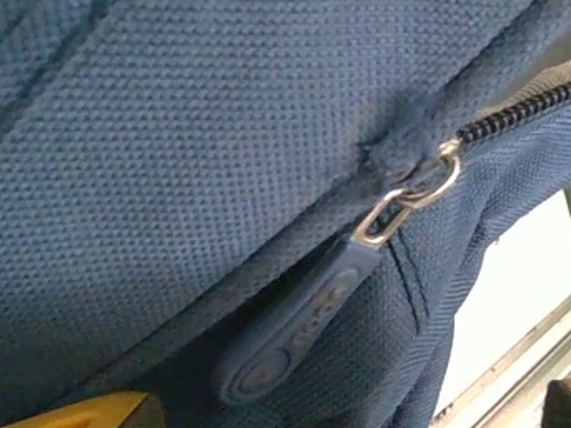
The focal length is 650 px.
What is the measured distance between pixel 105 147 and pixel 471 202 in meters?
0.05

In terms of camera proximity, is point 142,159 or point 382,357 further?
point 382,357

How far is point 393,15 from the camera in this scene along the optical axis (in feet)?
0.23

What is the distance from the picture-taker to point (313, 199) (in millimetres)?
79

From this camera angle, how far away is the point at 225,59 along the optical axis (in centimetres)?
6.6

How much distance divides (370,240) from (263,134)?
22 mm

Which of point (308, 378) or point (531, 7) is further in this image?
point (308, 378)

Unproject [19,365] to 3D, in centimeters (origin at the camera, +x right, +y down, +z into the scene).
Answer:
(-3.2, 1.8, 8.4)

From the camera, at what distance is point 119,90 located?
6.5 centimetres

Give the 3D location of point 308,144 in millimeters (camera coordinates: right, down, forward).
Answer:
(3, -8, 75)

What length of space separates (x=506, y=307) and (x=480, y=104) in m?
0.28

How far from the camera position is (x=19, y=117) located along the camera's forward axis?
0.07 meters

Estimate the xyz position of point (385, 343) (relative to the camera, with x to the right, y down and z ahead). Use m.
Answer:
(0.015, 0.019, 0.096)

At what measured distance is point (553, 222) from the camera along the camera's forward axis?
1.214ft

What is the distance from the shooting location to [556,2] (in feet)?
0.23

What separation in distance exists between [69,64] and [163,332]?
0.04m

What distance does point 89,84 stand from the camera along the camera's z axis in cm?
6.4

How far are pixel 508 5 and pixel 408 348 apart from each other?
52 mm

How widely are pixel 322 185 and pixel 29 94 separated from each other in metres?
0.03

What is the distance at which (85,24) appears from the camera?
6.1 cm
